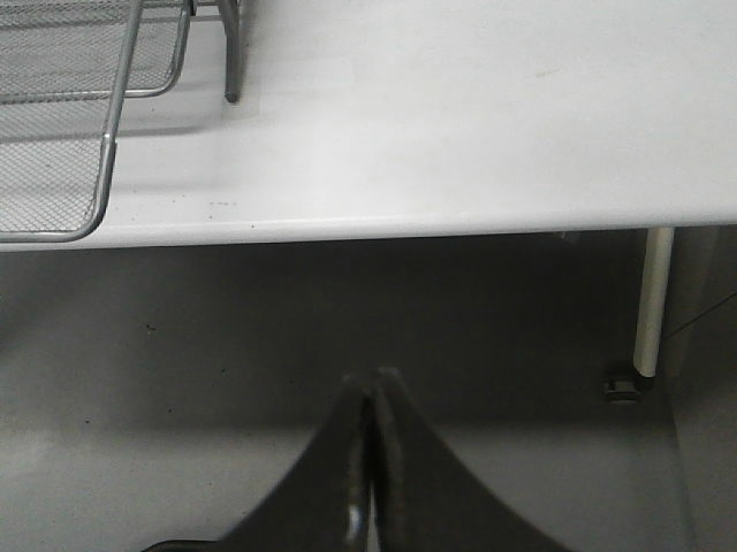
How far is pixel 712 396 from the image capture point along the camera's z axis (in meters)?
0.80

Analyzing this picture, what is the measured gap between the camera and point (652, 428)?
1032mm

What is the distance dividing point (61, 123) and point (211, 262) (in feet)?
2.60

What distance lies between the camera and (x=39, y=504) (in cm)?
109.3

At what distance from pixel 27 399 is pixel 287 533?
4.360 ft

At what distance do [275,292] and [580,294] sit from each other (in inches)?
24.47

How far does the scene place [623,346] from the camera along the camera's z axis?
1.09 meters

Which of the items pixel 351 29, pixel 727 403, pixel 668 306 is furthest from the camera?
pixel 668 306

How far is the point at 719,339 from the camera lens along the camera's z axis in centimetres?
74.3

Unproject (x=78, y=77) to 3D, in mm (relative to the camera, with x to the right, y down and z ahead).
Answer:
(-234, -152, 468)

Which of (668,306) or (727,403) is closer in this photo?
(727,403)

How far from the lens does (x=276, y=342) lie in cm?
116.4

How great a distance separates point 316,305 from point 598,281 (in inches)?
22.52

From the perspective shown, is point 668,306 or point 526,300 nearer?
point 668,306

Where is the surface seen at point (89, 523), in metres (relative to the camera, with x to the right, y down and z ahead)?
(-0.516, 0.489, 1.070)

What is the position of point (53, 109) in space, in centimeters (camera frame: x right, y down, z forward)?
(-25.2, -12.4, 46.3)

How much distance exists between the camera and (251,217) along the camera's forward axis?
0.41 m

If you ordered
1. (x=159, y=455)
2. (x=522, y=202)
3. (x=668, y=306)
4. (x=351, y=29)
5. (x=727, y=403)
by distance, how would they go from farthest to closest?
1. (x=159, y=455)
2. (x=668, y=306)
3. (x=727, y=403)
4. (x=351, y=29)
5. (x=522, y=202)

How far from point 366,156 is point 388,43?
10.9 centimetres

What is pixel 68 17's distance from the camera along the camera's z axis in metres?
0.49

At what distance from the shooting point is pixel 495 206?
0.40m

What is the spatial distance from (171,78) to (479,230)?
24.3 centimetres

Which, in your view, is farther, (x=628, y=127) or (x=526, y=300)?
(x=526, y=300)
